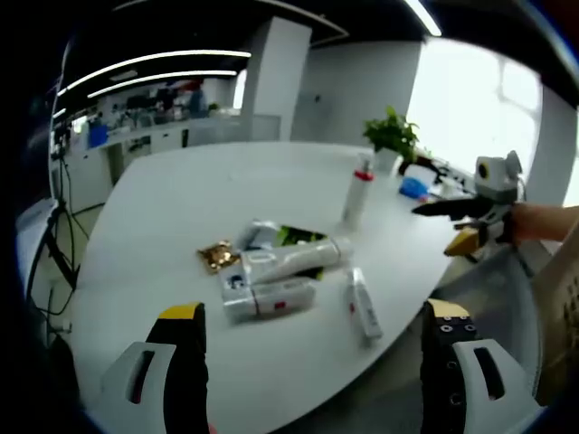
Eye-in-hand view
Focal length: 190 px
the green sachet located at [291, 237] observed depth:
368 mm
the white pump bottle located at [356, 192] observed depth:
390 mm
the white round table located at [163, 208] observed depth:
375 mm
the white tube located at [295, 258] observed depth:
296 mm
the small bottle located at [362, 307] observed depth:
227 mm
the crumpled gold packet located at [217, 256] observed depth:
292 mm
